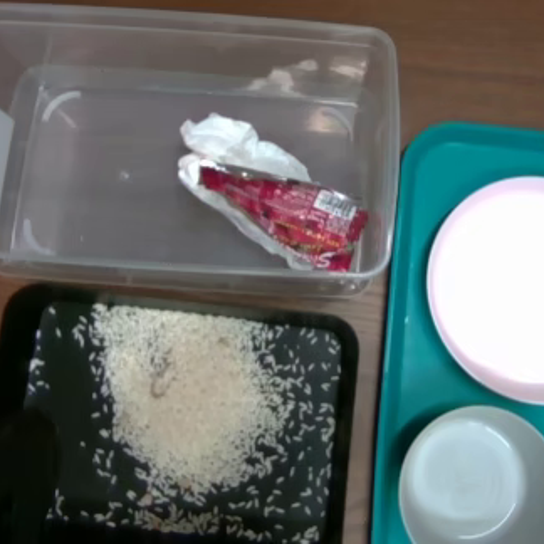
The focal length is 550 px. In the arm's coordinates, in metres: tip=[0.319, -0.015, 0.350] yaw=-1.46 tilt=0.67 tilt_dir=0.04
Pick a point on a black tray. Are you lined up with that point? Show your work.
Black tray: at (36, 326)
Where the gripper would land if it went straight down: (295, 379)
Error right in the image ~ -0.212 m
Error up in the image ~ 0.040 m
Image right, in the arm's axes = (cos(yaw), sin(yaw)) = (cos(-1.46), sin(-1.46)) = (0.111, -0.994)
Image up, in the arm's axes = (-sin(yaw), cos(yaw)) = (0.994, 0.111)
Move = error right * image right + error up * image up = -0.212 * (0.111, -0.994) + 0.040 * (0.994, 0.111) = (0.016, 0.215) m
Goal = tip + move = (0.319, -0.015) + (0.016, 0.215) = (0.335, 0.200) m
Distance to move = sqrt(0.016**2 + 0.215**2) = 0.216 m
Lined up (within 0.02 m)? 0.216 >= 0.02, so no
